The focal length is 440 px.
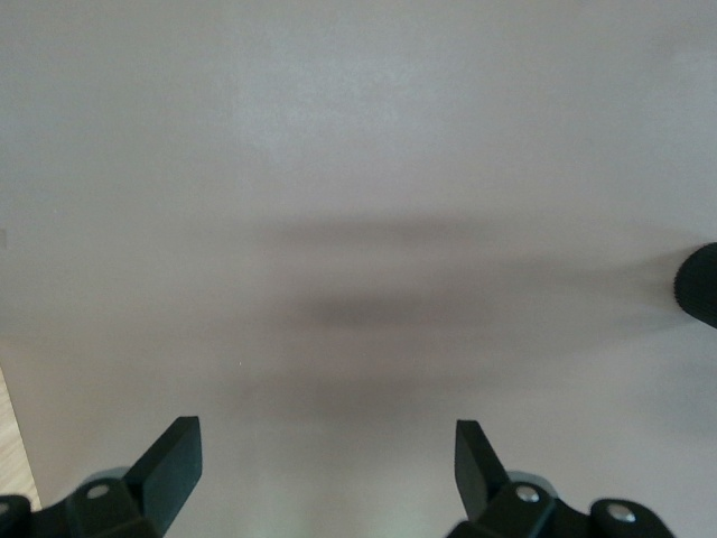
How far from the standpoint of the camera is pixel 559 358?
0.528 metres

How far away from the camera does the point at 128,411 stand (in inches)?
21.07

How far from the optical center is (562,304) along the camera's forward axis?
0.508 meters

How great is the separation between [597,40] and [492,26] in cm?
10.9

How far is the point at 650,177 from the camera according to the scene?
47.0 centimetres

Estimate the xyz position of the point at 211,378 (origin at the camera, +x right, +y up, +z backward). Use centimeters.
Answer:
(-18.2, -13.0, -52.4)

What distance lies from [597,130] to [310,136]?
303 mm

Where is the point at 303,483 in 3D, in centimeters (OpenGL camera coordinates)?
(-7.7, -28.1, -57.1)

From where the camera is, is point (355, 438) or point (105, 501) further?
point (355, 438)

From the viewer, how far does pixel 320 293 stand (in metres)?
0.498

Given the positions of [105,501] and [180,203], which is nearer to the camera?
[105,501]

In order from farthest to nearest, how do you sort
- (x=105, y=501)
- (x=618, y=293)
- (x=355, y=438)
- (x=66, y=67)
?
(x=355, y=438)
(x=618, y=293)
(x=66, y=67)
(x=105, y=501)

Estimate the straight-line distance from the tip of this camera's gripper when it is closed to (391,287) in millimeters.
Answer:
340

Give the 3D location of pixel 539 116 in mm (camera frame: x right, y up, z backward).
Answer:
(186, 162, -450)

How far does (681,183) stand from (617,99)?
4.77 inches

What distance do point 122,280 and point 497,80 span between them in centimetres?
46.1

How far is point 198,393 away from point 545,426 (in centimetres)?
43.9

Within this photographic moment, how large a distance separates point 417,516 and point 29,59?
0.698 metres

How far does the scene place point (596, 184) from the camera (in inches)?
18.52

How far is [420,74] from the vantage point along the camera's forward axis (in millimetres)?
437

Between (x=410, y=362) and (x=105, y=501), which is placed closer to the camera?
(x=105, y=501)

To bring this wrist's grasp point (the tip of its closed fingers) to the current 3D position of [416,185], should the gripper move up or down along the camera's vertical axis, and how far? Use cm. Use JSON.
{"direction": "up", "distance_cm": 15.2}

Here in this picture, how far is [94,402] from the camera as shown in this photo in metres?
0.531

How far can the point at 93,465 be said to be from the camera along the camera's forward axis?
21.90 inches

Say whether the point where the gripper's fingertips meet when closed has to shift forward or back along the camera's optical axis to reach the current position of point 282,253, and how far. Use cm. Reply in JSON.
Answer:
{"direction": "forward", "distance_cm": 32.0}

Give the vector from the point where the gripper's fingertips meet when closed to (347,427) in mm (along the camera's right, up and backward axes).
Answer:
(-6, -139, -384)

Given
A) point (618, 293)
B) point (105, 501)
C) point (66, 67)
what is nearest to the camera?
point (105, 501)
